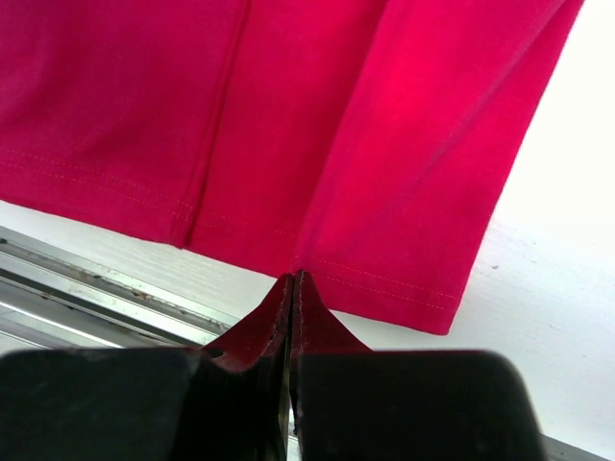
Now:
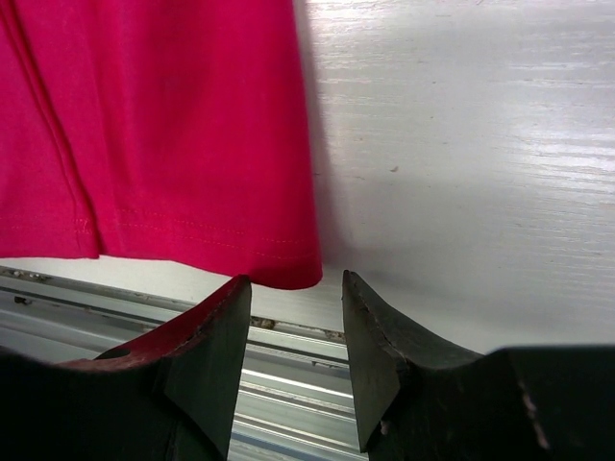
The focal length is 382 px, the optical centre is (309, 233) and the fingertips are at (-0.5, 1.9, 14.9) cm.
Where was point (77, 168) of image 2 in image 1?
[211, 155]
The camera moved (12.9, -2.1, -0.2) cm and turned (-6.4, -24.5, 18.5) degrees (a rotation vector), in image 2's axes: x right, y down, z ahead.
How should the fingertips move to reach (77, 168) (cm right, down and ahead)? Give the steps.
Match in image 1: (211, 155)
Lens distortion: small
With the camera's turn undone = (211, 155) rotated by (6.4, 24.5, -18.5) degrees = (347, 122)
Disparity in x = 347 − 77 = 270 px
Pixels from centre = 347 − 309 = 38 px
Depth = (focal length × move right − pixels from centre × move ahead) / disparity = (382 × 12.9 − 38 × (-0.2)) / 270 = (4927.8 − (-7.6)) / 270 = 4935.4 / 270 = 18.3 cm
Right of the camera ≈ -11.3 cm
Down from the camera ≈ -3.2 cm
From the fingertips = (right, down, depth) − fingertips = (-11.3, -3.2, 18.3) − (-0.5, 1.9, 14.9) = (-10.8, -5.1, 3.4) cm
Between the fingers? no
